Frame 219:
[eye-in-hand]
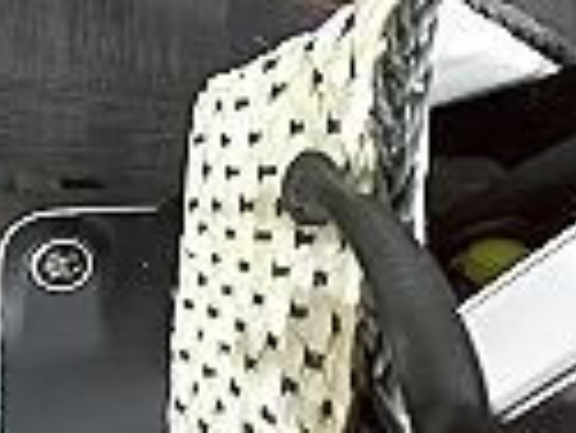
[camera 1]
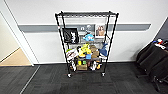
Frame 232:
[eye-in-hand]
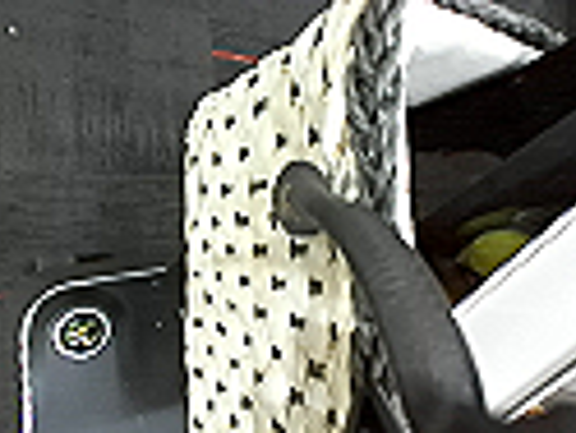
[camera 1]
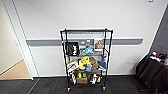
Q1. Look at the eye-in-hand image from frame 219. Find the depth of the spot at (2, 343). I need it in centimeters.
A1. about 40.7 centimetres

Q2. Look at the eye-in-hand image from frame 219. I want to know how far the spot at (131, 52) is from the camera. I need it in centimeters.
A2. about 71.0 centimetres

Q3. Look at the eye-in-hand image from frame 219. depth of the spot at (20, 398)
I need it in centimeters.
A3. about 41.1 centimetres

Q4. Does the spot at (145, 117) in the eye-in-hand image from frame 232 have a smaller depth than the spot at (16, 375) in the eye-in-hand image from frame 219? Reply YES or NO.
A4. NO

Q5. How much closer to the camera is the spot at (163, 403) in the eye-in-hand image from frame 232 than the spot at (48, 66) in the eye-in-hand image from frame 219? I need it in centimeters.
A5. 16.4 centimetres

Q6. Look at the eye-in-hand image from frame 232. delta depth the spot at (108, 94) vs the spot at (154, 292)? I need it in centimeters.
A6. about 25.3 centimetres

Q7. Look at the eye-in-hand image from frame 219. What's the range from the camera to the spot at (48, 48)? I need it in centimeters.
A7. about 64.9 centimetres

